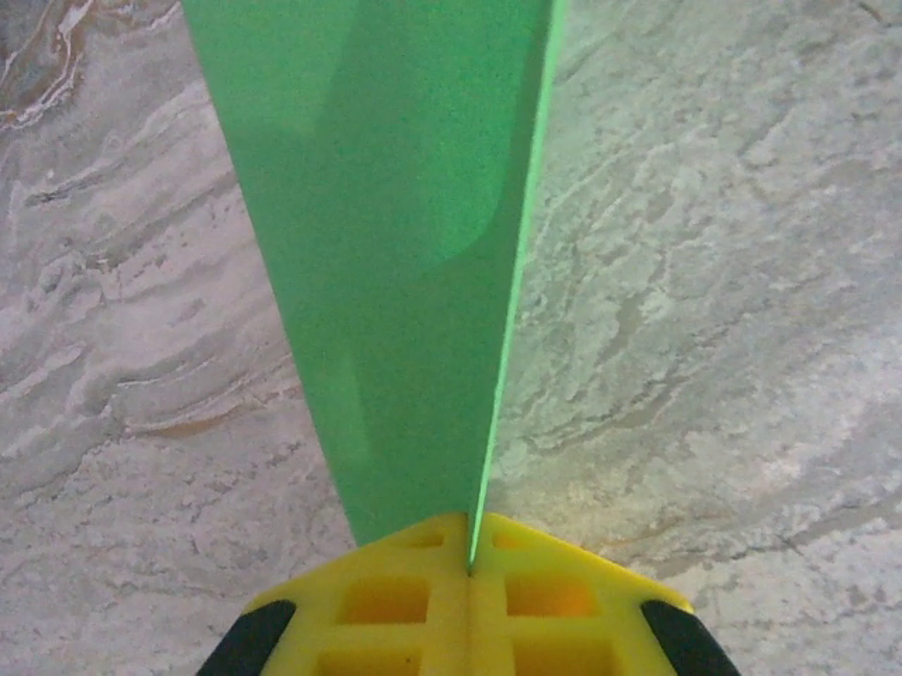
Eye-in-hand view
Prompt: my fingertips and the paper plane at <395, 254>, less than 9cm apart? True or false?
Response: True

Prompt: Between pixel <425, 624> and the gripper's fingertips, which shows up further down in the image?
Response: Pixel <425, 624>

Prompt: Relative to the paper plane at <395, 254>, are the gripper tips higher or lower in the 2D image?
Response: Lower

